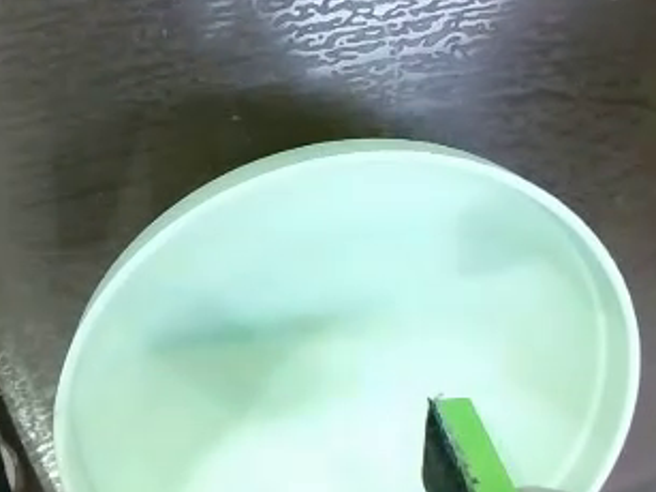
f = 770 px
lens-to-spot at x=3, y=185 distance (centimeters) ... 16.2
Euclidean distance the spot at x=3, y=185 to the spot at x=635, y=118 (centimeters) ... 15.5
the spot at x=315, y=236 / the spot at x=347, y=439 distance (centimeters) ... 5.7
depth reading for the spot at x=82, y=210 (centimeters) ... 16.9
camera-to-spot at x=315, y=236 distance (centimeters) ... 16.4
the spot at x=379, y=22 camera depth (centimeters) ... 16.5
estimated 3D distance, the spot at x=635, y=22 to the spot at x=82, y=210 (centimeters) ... 14.0
